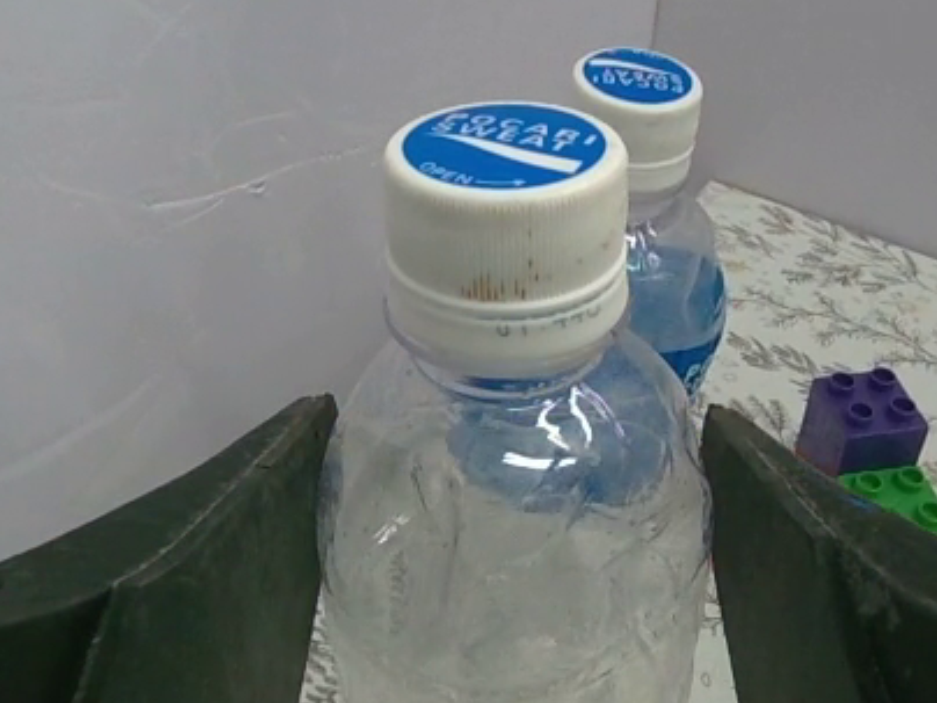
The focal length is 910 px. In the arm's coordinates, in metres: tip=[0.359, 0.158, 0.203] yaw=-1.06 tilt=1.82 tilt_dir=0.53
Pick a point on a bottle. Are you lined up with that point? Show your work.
Bottle: pixel (513, 493)
Spot straight below the gripper: (520, 427)
Gap right in the image ≈ -0.002 m
Gap up in the image ≈ -0.028 m
Image right, in the arm's axes = (cos(yaw), sin(yaw)) = (cos(-1.06), sin(-1.06)) = (0.489, -0.872)
Image up, in the arm's axes = (-sin(yaw), cos(yaw)) = (0.872, 0.489)
Move = gap right × image right + gap up × image up = -0.002 × (0.489, -0.872) + (-0.028) × (0.872, 0.489) = (-0.025, -0.012) m
Goal = tip + move = (0.359, 0.158) + (-0.025, -0.012) = (0.334, 0.146) m
Distance to move = √((-0.025)² + (-0.012)²) = 0.028 m
Lined up (within 0.02 m)? 0.028 ≥ 0.02, so no
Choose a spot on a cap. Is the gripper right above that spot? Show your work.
Cap: pixel (509, 203)
Spot straight below the gripper: (520, 427)
Gap right in the image ≈ -0.005 m
Gap up in the image ≈ -0.023 m, after correcting for the viewing angle (in raw pixels, the point is above the landing spot)
Image right, in the arm's axes = (cos(yaw), sin(yaw)) = (cos(-1.06), sin(-1.06)) = (0.489, -0.872)
Image up, in the arm's axes = (-sin(yaw), cos(yaw)) = (0.872, 0.489)
Move = gap right × image right + gap up × image up = -0.005 × (0.489, -0.872) + (-0.023) × (0.872, 0.489) = (-0.023, -0.007) m
Goal = tip + move = (0.359, 0.158) + (-0.023, -0.007) = (0.336, 0.151) m
Distance to move = √((-0.023)² + (-0.007)²) = 0.024 m
Lined up (within 0.02 m)? 0.024 ≥ 0.02, so no
